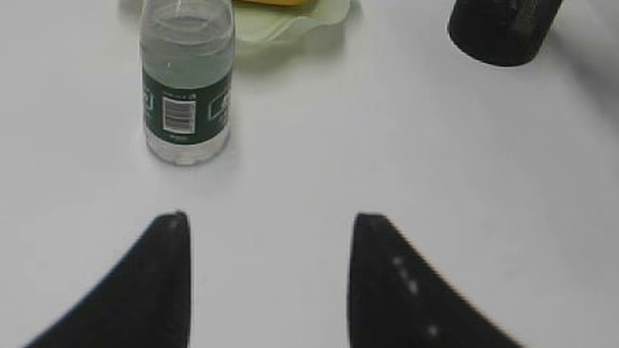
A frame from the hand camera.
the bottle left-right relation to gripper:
left
